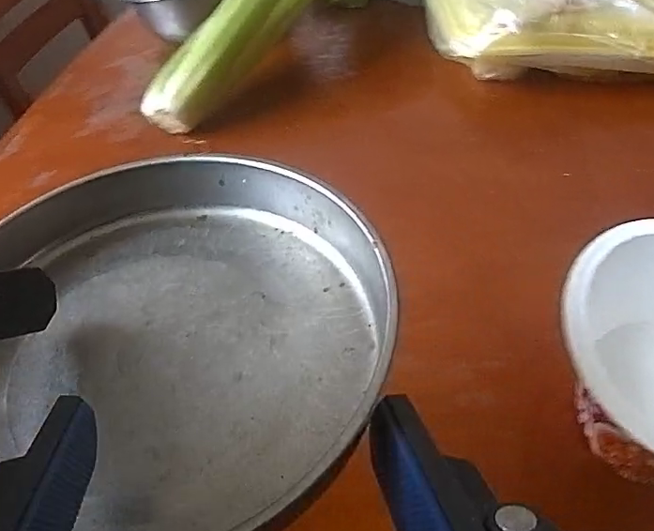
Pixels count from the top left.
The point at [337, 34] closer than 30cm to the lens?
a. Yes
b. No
b
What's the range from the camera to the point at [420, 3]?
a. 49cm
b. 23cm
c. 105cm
a
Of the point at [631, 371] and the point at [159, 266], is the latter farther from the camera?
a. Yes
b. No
b
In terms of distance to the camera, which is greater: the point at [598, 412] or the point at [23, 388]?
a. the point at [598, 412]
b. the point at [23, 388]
a
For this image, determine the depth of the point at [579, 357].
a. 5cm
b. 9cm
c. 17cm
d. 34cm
c
